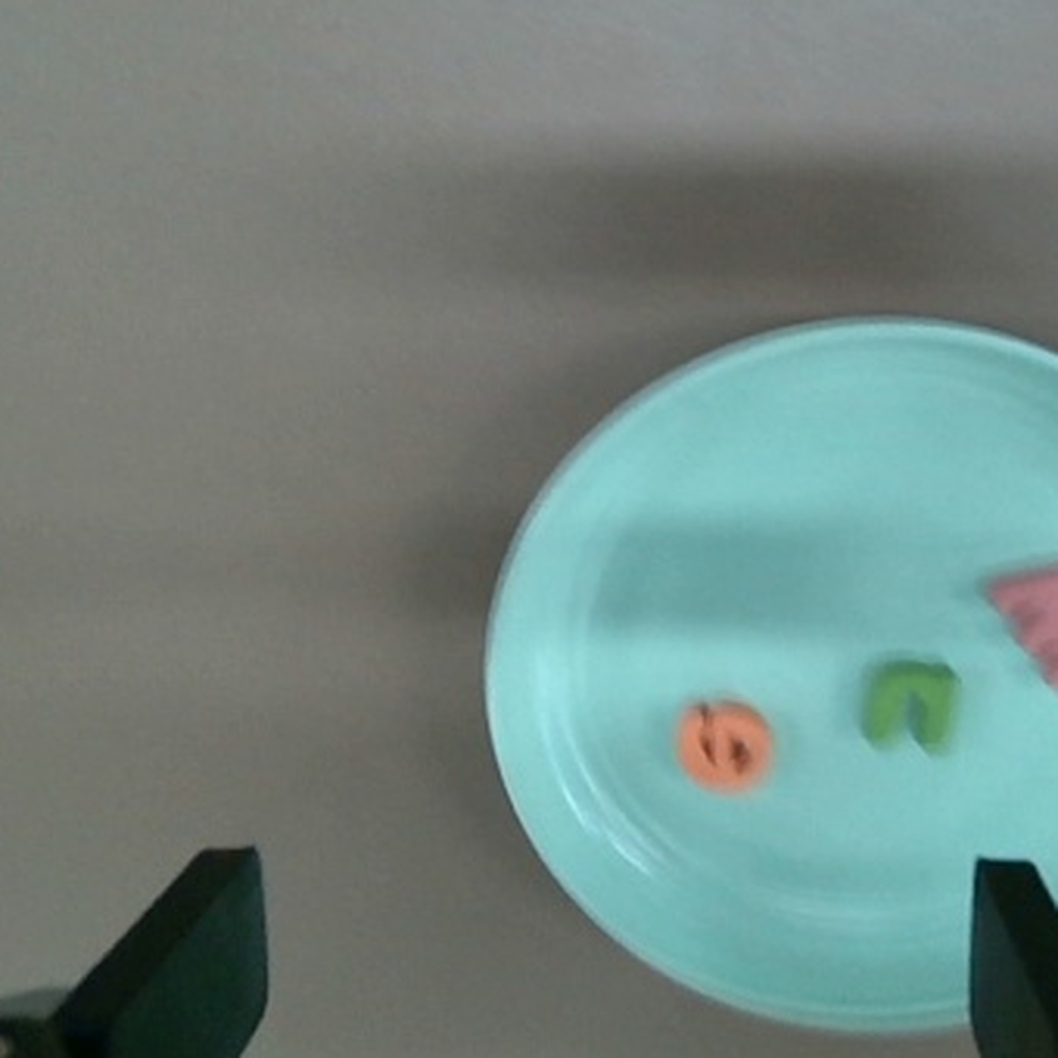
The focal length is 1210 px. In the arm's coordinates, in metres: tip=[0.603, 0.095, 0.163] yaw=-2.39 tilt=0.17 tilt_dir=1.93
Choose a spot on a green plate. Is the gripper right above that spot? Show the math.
Green plate: pixel (872, 455)
Spot straight below the gripper: (698, 513)
Offset right in the picture ≈ 0.043 m
Offset up in the picture ≈ 0.016 m
Picture right, in the arm's axes = (cos(yaw), sin(yaw)) = (cos(-2.39), sin(-2.39)) = (-0.731, -0.683)
Picture up, in the arm's axes = (-sin(yaw), cos(yaw)) = (0.683, -0.731)
Move = offset right × picture right + offset up × picture up = 0.043 × (-0.731, -0.683) + 0.016 × (0.683, -0.731) = (-0.021, -0.041) m
New position = tip + move = (0.603, 0.095) + (-0.021, -0.041) = (0.582, 0.054) m
Distance to move = √((-0.021)² + (-0.041)²) = 0.046 m
Lined up (within 0.02 m)? 0.046 ≥ 0.02, so no
